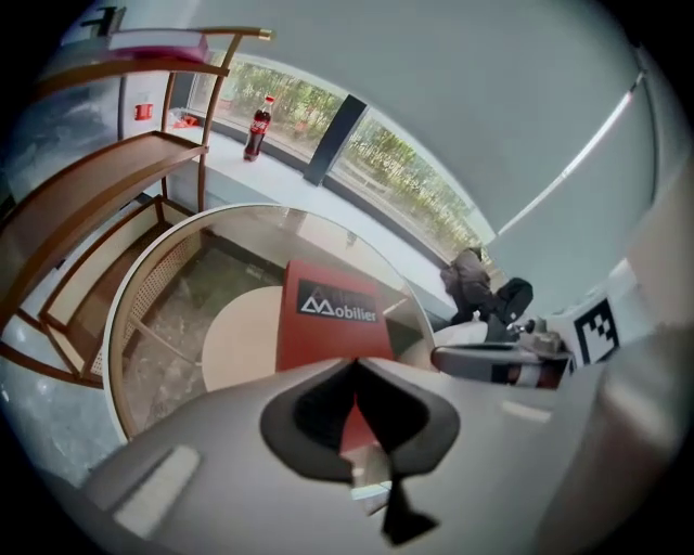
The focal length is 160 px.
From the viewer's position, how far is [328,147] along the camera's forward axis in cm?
51.2

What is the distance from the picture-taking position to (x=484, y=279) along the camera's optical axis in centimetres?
73.9

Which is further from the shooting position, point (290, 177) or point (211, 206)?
point (290, 177)

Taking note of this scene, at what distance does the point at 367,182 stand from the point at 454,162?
40.5 centimetres

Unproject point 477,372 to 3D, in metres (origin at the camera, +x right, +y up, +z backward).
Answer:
(0.108, -0.082, -0.108)

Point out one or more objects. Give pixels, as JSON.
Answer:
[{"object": "cola bottle", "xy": [257, 127]}]

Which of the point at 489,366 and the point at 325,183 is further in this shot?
the point at 325,183

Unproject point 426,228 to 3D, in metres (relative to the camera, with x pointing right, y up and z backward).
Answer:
(0.436, 0.288, -0.883)

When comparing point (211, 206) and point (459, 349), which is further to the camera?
point (211, 206)

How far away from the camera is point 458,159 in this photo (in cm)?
45.2

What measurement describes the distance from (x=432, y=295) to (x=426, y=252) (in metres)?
0.310

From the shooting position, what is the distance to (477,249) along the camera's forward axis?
81.6cm

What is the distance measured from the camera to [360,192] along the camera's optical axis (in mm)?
726

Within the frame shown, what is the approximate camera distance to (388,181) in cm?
72.6

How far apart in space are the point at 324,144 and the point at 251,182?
303 millimetres

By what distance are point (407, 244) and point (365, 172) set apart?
417 millimetres

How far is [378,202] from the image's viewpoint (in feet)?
2.599

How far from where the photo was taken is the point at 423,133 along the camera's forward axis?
1.373ft
